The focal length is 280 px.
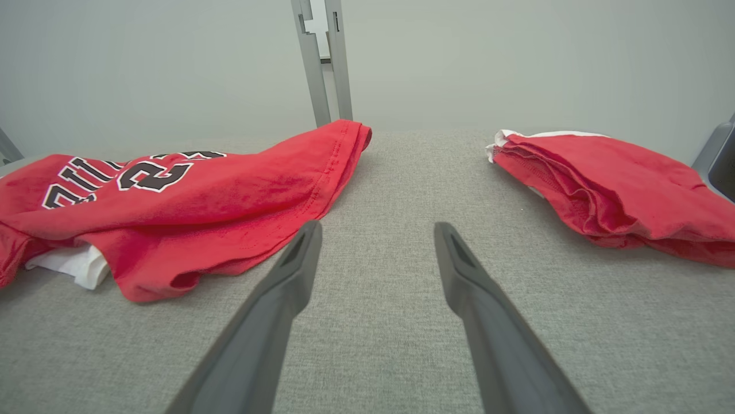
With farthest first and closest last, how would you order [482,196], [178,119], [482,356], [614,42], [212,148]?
1. [178,119]
2. [614,42]
3. [212,148]
4. [482,196]
5. [482,356]

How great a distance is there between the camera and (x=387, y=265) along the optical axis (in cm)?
20.1

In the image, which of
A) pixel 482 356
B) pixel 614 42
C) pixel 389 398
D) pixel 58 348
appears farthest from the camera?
pixel 614 42

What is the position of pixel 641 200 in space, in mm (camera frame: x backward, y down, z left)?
(-183, -3, -186)

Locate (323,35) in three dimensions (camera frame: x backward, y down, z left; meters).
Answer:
(-0.604, -0.365, 0.091)

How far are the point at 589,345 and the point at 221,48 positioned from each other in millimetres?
784

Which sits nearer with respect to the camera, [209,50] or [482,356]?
[482,356]

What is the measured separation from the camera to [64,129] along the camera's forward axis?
0.773m

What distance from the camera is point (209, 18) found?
0.591 m

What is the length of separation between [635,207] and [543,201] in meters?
0.075

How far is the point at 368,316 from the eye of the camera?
174 millimetres

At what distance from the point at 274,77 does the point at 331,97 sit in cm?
14.0

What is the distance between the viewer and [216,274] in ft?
0.672

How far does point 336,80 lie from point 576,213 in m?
0.583

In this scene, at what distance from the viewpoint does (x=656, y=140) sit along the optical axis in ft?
2.251

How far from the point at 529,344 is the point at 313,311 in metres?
0.141

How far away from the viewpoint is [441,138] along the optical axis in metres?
0.377

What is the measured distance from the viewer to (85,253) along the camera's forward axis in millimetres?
216

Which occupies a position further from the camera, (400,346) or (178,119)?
(178,119)

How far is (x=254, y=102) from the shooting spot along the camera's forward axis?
696 millimetres

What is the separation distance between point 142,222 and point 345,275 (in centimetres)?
16.2

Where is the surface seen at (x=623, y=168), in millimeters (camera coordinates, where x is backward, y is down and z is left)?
(-230, -31, -217)

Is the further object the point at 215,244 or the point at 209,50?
the point at 209,50
